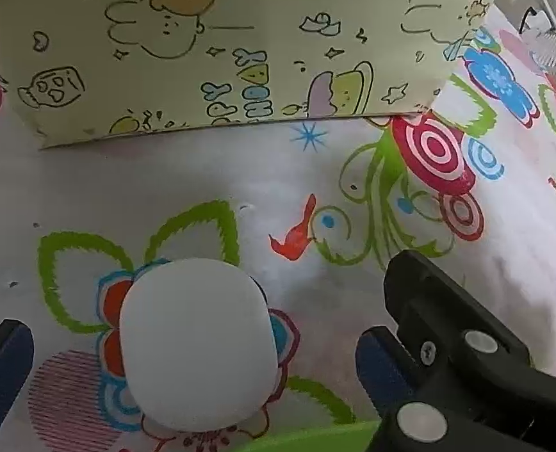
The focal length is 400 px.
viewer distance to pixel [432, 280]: 9.2 centimeters
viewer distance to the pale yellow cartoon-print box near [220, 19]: 10.8 centimeters
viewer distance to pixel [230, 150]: 16.5 centimeters
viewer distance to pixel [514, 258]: 18.3 centimeters
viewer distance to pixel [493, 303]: 16.7 centimeters
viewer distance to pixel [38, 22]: 8.5 centimeters
